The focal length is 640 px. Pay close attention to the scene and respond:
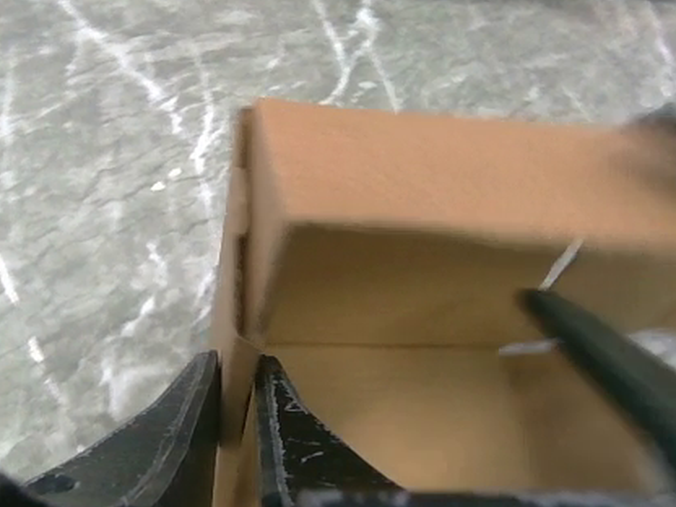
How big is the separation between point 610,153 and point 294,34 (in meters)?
0.23

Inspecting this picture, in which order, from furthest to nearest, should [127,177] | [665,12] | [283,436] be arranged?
[665,12]
[127,177]
[283,436]

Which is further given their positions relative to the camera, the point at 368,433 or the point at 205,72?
the point at 205,72

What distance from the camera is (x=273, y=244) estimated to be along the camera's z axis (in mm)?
105

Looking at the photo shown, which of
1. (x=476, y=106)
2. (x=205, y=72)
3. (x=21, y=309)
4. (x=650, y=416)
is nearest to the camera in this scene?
(x=650, y=416)

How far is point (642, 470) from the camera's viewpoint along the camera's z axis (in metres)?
0.22

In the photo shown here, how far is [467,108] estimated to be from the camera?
1.150ft

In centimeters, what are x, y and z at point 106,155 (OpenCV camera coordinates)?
(-9.4, -4.0, 25.3)

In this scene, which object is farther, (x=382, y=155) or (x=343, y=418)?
(x=343, y=418)

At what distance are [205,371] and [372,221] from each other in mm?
49

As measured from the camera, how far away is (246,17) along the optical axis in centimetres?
33.1

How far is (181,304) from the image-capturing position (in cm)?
22.7

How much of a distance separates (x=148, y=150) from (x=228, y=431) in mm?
166

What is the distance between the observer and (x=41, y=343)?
0.659 ft

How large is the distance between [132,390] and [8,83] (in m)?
0.15

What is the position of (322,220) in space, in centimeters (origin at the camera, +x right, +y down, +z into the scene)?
(-0.3, -0.5, 10.1)

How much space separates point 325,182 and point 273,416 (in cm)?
4.0

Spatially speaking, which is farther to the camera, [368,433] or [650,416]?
[368,433]

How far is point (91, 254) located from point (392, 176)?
0.15 meters

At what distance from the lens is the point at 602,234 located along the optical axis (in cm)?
11.0

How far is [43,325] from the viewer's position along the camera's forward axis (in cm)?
20.4

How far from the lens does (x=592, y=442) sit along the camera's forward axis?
0.726 ft

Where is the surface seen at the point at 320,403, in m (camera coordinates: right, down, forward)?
(-0.006, 0.050, 0.212)
